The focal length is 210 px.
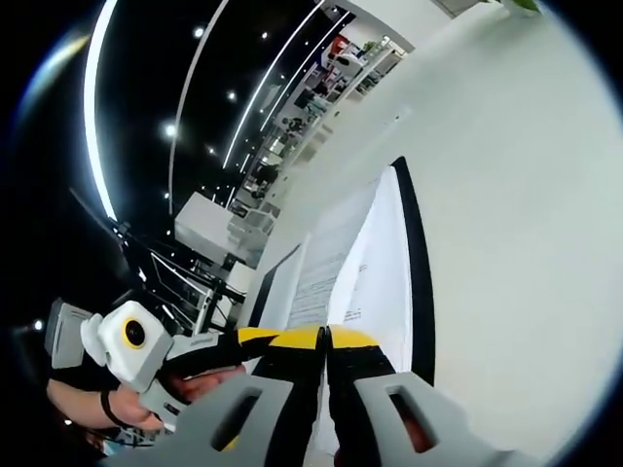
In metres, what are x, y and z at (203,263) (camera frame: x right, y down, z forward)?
(-2.885, 0.630, 4.557)

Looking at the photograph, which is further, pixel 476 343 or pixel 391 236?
pixel 391 236

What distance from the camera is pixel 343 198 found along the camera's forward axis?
1.179 feet

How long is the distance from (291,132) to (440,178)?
17.405 ft

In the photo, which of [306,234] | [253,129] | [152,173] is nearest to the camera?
[306,234]

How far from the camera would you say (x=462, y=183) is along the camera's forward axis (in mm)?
139

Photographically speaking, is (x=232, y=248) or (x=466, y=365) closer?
(x=466, y=365)

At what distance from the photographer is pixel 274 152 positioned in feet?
15.848

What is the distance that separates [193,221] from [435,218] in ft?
16.207

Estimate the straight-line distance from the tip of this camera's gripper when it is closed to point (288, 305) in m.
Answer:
0.206

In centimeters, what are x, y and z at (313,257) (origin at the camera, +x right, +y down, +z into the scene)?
(-0.9, 3.1, 33.4)

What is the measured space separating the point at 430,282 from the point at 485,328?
5.5 cm

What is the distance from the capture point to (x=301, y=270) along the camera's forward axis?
13.78 inches

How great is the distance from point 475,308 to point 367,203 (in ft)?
0.651

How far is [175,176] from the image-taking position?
3.377 metres

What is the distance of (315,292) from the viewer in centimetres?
26.7

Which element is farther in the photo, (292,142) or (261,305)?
(292,142)

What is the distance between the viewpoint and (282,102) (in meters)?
4.561

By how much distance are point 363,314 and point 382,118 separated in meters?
0.436

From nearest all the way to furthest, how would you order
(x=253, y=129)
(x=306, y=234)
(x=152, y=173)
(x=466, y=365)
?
(x=466, y=365), (x=306, y=234), (x=152, y=173), (x=253, y=129)

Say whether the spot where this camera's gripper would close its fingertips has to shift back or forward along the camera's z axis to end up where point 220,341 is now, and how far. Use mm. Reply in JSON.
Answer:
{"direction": "forward", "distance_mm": 33}

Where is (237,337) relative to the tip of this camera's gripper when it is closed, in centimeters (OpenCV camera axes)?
(-8.0, 2.9, 3.7)

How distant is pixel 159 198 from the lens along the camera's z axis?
3.185m

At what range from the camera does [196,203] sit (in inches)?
170.00

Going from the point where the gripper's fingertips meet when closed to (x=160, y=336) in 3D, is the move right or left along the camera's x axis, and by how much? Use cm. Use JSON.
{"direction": "left", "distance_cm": 15.1}

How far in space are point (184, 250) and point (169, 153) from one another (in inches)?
102.96

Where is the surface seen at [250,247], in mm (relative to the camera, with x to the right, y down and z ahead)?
(-1415, 198, 4089)
